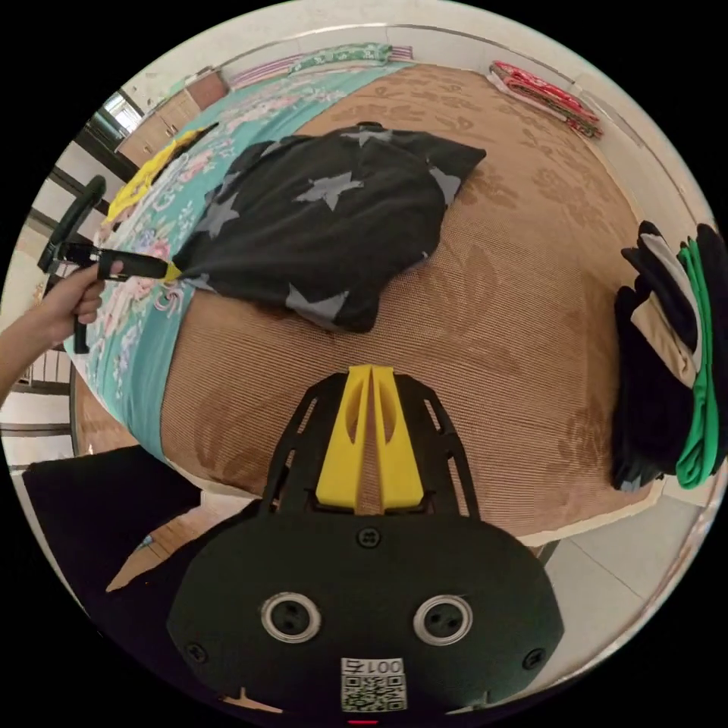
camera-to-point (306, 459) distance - 7.0 centimetres.
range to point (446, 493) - 5.9 centimetres.
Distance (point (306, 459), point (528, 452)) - 20.0 centimetres.
